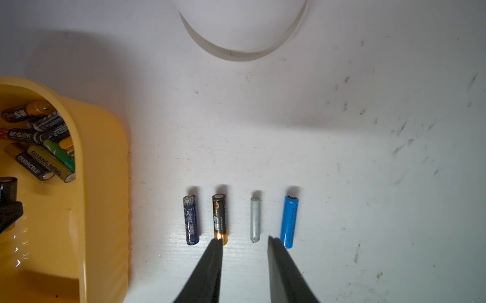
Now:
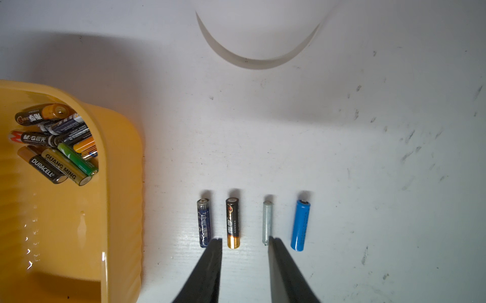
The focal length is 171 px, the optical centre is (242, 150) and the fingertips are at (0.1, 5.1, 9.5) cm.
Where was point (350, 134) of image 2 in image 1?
[339, 128]
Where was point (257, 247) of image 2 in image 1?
[246, 245]
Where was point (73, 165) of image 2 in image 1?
[58, 161]
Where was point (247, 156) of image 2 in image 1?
[234, 151]
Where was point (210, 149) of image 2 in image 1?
[197, 144]
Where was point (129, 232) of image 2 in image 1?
[112, 229]
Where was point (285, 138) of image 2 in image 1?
[272, 132]
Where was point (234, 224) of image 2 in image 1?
[220, 221]
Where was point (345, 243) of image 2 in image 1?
[337, 240]
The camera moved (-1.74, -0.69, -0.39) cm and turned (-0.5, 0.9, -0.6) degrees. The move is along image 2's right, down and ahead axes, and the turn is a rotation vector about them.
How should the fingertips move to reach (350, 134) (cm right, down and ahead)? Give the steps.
Match in image 1: (339, 128)
Lens distortion: small
Without the rotation = (339, 128) rotated by (0.5, -0.9, 0.6) degrees = (336, 128)
Disparity in x = 336 - 350 = -14 px
Pixels from centre = 336 - 242 = 94 px
Depth = (focal length * move right - pixels from centre * move ahead) / disparity = (171 * (-1.74) - 94 * (-0.39)) / (-14) = (-297.54 - (-36.66)) / (-14) = -260.88 / (-14) = 18.6 cm
Right of the camera = (x - centre x) * depth / focal length = (350 - 242) * 18.6 / 171 = 11.7 cm
Down from the camera = (y - centre y) * depth / focal length = (134 - 150) * 18.6 / 171 = -1.7 cm
Offset = (right, down, depth) - fingertips = (11.7, -1.7, 18.6) - (0.1, 5.1, 9.5) = (11.6, -6.8, 9.1) cm
Would closing now pinch that exact spot? no
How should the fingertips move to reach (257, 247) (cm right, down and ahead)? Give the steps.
Match in image 1: (246, 245)
Lens distortion: small
Without the rotation = (246, 245) rotated by (0.5, -0.9, 0.6) degrees = (242, 243)
Disparity in x = 242 - 257 = -15 px
Pixels from centre = 242 - 242 = 0 px
Depth = (focal length * move right - pixels from centre * move ahead) / disparity = (171 * (-1.74) - 0 * (-0.39)) / (-15) = (-297.54 - 0) / (-15) = -297.54 / (-15) = 19.8 cm
Right of the camera ≈ 1.8 cm
Down from the camera ≈ 10.5 cm
Offset = (right, down, depth) - fingertips = (1.8, 10.5, 19.8) - (0.1, 5.1, 9.5) = (1.7, 5.4, 10.3) cm
Would closing now pinch that exact spot? no
